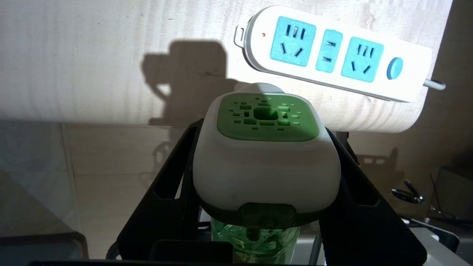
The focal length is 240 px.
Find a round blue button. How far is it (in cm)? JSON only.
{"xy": [394, 67], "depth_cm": 21.2}
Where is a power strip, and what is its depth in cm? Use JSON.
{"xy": [301, 46], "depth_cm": 19.8}
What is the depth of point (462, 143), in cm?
116.3
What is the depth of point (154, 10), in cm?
20.5
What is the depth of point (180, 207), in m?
0.075
